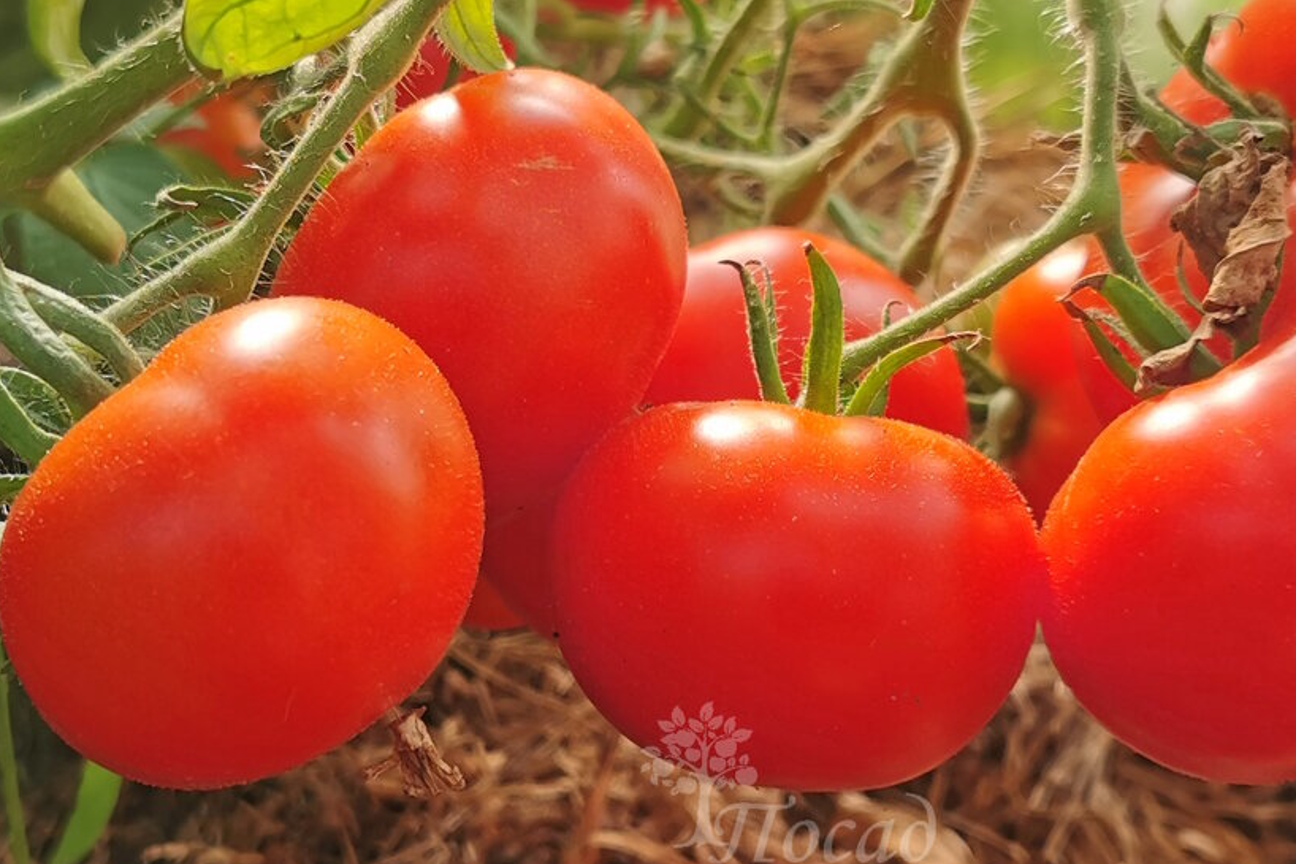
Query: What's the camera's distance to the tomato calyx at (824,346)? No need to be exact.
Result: 33 cm
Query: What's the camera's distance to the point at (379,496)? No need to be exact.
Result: 28 cm
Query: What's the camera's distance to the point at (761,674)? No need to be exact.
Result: 31 cm
